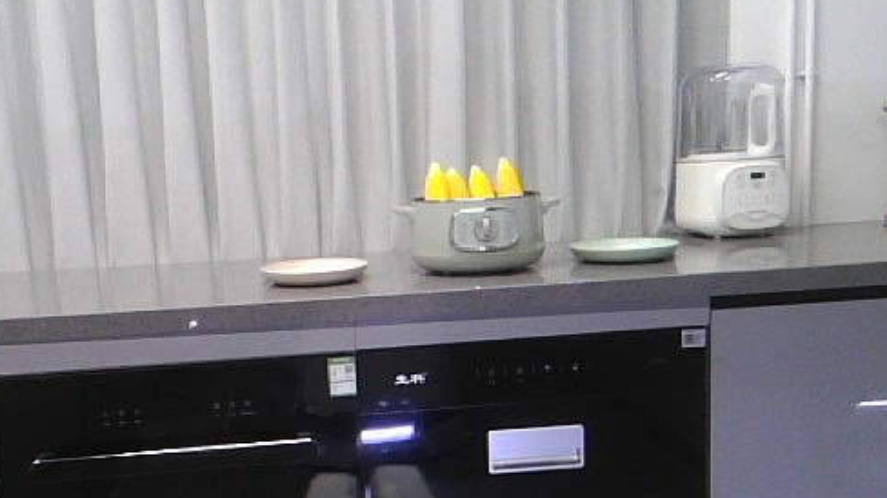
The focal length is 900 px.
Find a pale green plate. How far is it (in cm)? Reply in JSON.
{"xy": [622, 248], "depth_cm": 164.7}
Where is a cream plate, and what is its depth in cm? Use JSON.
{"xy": [313, 268], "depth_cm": 169.6}
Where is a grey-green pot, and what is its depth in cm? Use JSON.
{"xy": [480, 233], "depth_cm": 152.8}
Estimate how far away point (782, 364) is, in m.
1.51
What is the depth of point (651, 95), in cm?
205.2
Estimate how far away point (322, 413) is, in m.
1.47
